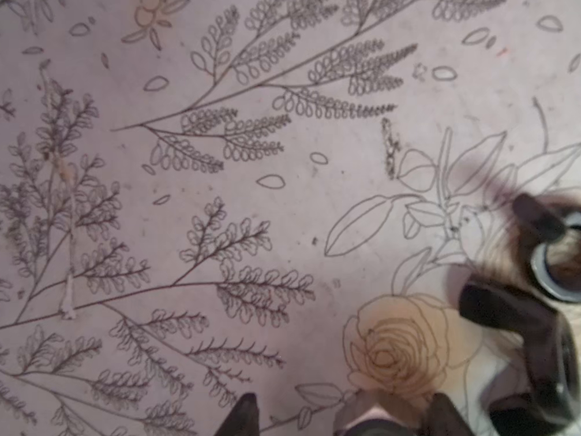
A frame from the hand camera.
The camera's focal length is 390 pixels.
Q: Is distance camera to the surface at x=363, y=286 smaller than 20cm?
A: yep
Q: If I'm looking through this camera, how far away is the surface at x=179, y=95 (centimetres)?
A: 10.1cm
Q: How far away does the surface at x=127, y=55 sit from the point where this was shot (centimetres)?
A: 10.3cm
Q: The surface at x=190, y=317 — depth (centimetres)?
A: 10.9cm
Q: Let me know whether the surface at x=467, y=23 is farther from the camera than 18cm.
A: nope
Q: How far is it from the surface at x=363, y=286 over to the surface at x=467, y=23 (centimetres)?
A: 6.3cm
